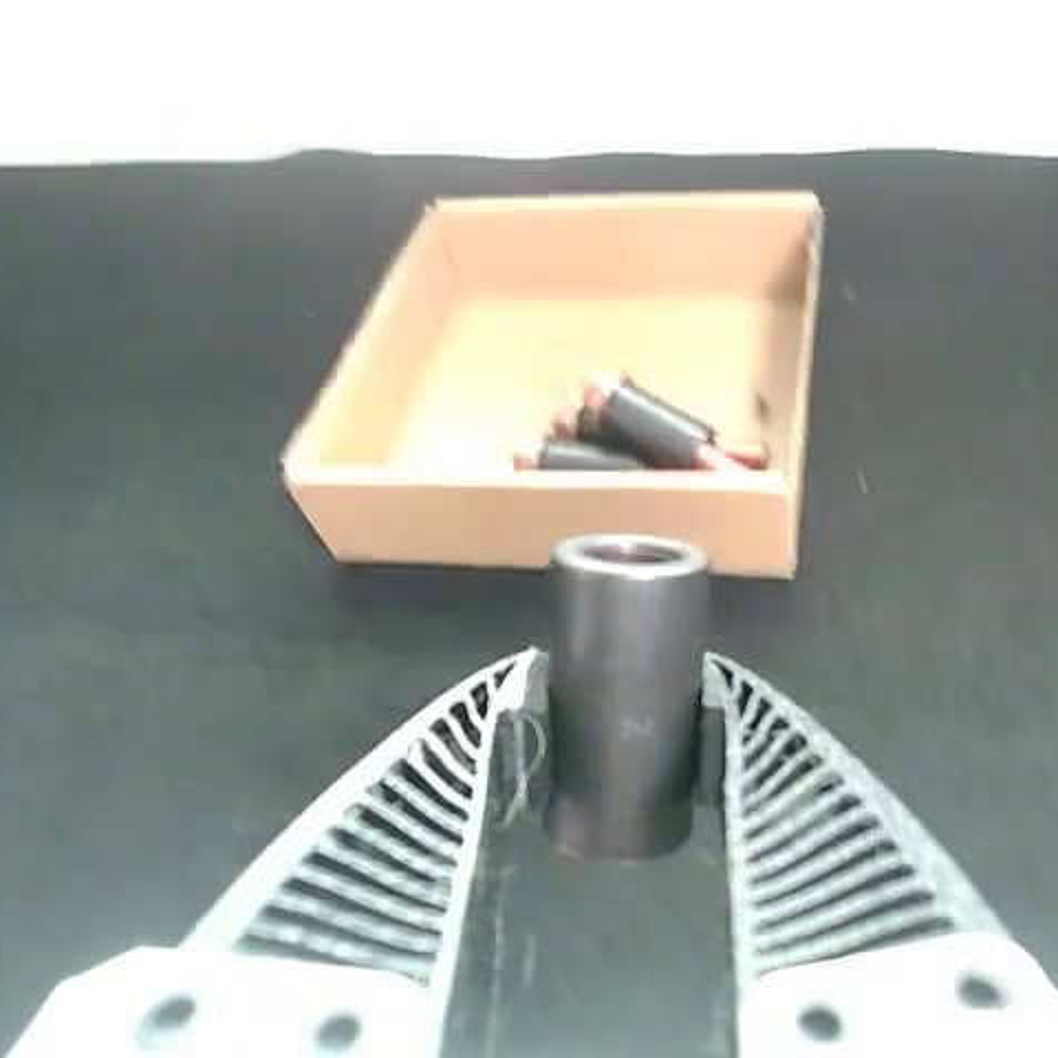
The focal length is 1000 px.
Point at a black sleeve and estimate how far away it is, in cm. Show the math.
Location: (631, 607)
Edges: (625, 860), (631, 536)
Size in pixels = sqrt((631 - 625)^2 + (860 - 536)^2) = 324 px
Real size: about 4.0 cm
Distance from the camera = focal length * real size / size in pixels = 1000 * 4.0 / 324 = 12.3 cm
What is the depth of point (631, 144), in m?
0.497
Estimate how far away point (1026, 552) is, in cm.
30.8
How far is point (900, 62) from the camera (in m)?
0.444
